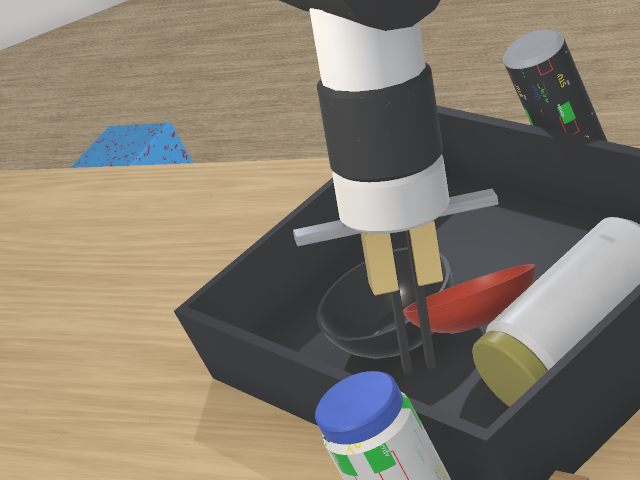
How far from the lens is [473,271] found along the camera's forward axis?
161.7 centimetres

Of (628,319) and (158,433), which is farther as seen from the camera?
(158,433)

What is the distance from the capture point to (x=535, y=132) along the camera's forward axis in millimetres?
1608

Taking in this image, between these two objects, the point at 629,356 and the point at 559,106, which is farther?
the point at 559,106

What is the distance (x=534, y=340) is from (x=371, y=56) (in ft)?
1.299

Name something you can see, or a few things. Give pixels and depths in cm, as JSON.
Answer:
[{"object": "can", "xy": [551, 85], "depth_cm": 159.4}, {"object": "bowl", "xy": [474, 304], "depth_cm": 141.9}]

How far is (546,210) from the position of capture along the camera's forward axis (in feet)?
5.396

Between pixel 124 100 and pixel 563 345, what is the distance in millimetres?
3121

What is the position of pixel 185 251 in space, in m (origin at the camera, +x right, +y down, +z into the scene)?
(-0.128, 0.011, 1.862)

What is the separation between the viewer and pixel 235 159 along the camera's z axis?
12.947ft

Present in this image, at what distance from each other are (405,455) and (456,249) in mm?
396

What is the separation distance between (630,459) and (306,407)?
11.40 inches

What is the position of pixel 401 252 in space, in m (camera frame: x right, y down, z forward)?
(0.067, 0.010, 1.606)

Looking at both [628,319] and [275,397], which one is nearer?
[628,319]

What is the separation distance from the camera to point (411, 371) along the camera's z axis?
114.6 cm

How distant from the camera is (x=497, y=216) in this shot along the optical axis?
1.670 metres

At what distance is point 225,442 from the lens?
5.165 feet

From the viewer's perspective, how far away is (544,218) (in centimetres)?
163.6
